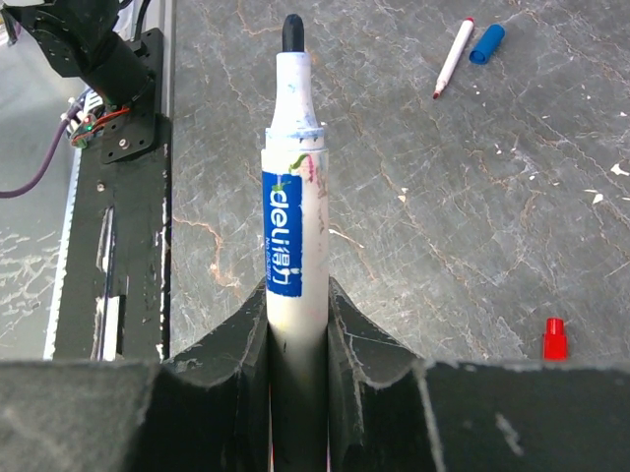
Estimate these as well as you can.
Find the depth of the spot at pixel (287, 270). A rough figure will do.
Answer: 0.09 m.
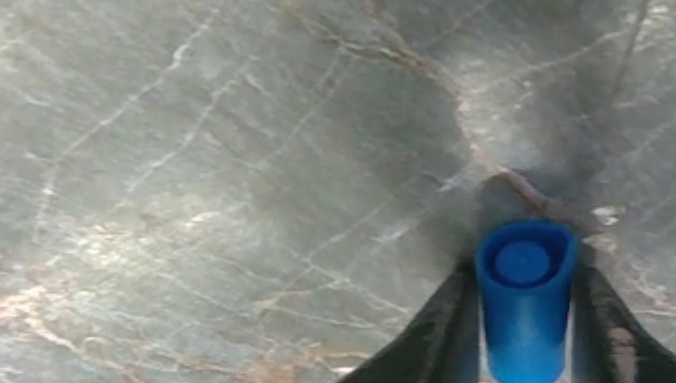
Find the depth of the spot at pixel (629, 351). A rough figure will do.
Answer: 0.10 m.
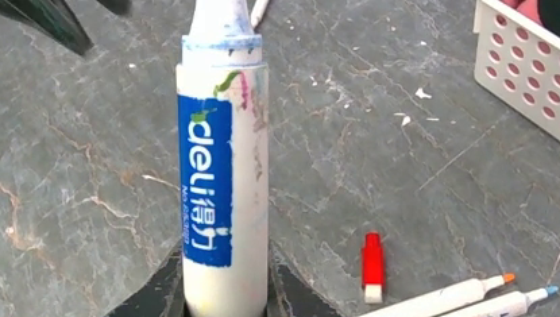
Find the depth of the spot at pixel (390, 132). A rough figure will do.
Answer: 0.40 m.
